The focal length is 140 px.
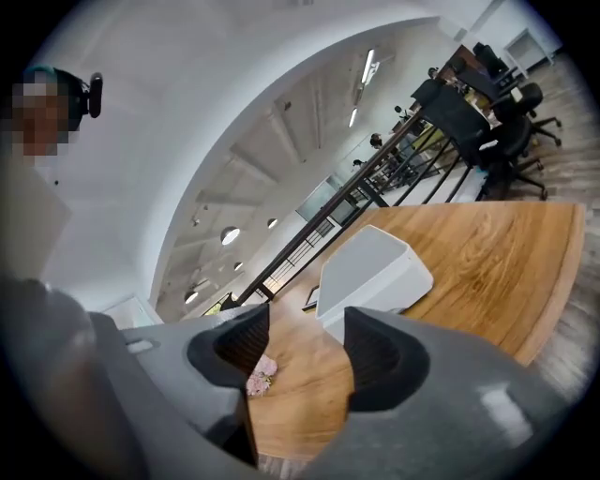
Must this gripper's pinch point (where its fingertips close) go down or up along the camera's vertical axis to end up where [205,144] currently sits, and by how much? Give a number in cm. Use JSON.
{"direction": "up", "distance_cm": 99.1}

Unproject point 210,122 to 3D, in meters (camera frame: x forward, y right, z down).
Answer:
(1.072, -0.960, -1.201)

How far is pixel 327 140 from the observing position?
475.5 cm

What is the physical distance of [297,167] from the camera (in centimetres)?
505.8

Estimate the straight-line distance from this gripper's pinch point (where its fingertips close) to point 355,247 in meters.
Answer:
0.310

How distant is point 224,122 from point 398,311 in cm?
177.4

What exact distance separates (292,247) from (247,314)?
1.078 meters

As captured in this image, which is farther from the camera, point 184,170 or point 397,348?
point 184,170

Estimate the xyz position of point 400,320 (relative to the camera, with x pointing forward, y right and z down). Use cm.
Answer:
(5.7, 4.9, 4.1)

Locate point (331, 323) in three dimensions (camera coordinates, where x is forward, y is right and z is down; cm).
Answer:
(21.5, 4.8, 14.5)

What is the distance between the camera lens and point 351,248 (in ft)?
1.274

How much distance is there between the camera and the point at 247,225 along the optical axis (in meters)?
5.083

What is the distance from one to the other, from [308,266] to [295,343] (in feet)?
2.254

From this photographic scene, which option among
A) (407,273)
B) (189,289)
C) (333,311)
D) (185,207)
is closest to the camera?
(407,273)

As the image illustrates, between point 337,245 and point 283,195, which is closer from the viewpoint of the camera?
point 337,245

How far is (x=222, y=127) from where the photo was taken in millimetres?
1062

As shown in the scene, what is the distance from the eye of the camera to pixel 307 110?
3.313m

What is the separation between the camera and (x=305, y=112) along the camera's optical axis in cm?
333.8

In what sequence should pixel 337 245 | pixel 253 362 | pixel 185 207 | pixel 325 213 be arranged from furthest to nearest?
1. pixel 185 207
2. pixel 325 213
3. pixel 337 245
4. pixel 253 362

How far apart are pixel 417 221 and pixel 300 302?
549 mm

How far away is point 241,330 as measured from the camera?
0.063m

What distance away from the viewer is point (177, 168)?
3.941 feet

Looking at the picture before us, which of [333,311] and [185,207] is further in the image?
[185,207]

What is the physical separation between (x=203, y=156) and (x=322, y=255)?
1.472 meters

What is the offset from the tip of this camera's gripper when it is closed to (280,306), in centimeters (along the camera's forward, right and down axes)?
(69.3, -12.6, 35.8)

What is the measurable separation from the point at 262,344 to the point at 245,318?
0.097 feet

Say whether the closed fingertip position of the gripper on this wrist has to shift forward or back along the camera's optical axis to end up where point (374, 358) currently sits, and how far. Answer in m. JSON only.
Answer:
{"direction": "back", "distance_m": 0.053}
